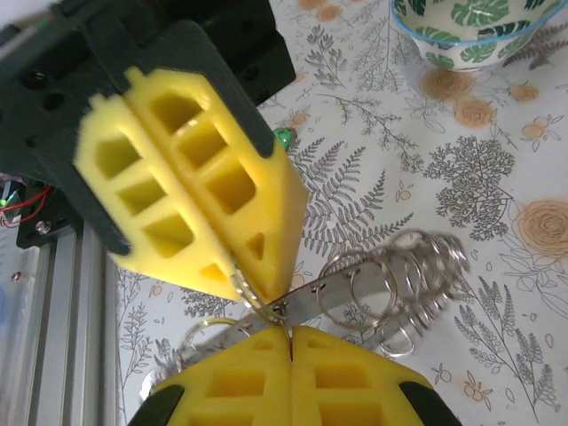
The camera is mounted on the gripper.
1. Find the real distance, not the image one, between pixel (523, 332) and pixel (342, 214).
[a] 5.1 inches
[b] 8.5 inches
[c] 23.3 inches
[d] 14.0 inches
a
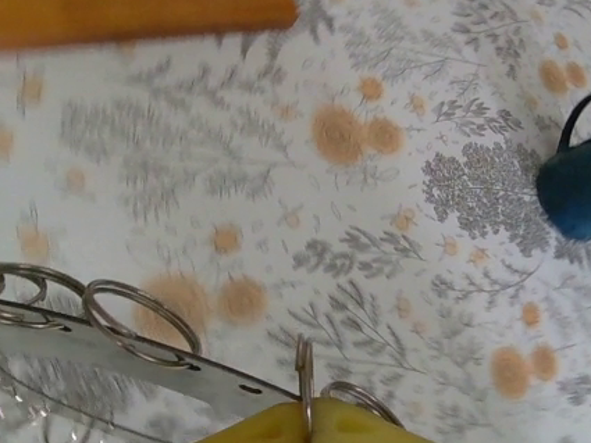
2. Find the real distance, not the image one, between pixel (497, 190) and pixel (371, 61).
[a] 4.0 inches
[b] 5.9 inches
b
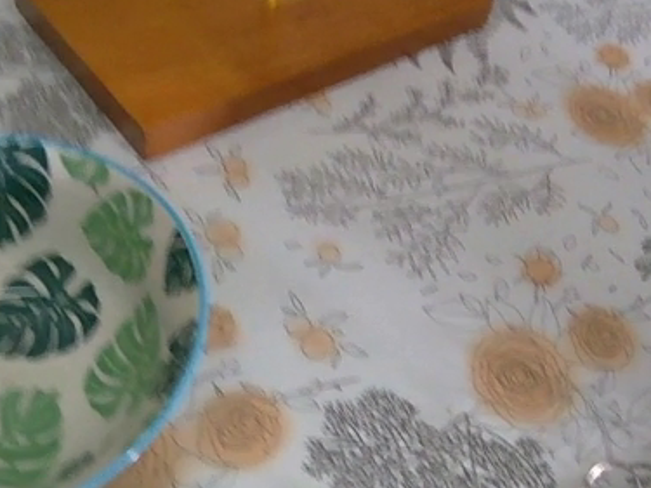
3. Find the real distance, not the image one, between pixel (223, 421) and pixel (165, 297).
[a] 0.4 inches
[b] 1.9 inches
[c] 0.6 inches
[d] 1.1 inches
b
